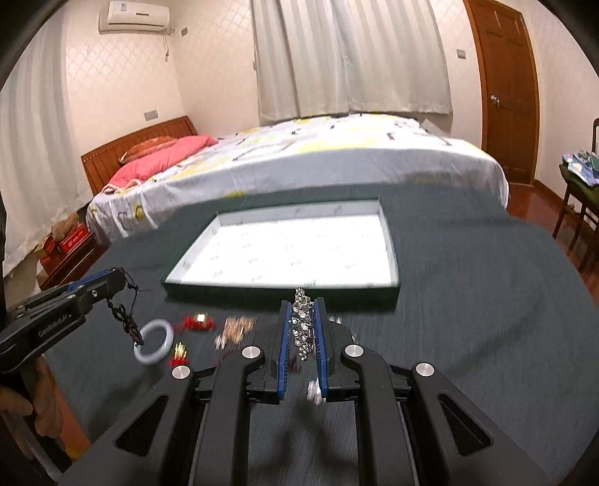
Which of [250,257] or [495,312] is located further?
[250,257]

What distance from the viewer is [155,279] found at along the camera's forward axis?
35.6cm

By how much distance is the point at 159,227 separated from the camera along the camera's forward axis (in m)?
0.553

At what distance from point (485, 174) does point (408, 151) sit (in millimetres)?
243

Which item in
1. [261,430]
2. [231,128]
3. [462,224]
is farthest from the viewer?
[231,128]

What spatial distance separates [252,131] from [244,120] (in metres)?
0.297

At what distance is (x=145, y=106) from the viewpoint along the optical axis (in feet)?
4.564

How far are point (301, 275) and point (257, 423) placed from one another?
192 mm

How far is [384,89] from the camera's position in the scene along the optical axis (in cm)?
138.7

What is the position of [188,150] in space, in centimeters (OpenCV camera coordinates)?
(-80.3, -70.7, 135.6)

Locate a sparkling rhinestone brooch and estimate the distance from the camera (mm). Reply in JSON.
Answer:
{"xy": [303, 322], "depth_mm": 121}

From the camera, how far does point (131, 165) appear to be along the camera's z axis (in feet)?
3.610

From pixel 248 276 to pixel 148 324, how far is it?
0.549 ft

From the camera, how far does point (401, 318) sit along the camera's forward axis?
22.0cm

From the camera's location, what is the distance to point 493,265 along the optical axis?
239mm

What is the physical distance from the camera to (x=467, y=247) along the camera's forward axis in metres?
0.280

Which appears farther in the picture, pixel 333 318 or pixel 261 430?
pixel 333 318

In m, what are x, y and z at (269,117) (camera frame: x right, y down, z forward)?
(-0.292, -1.172, 1.769)
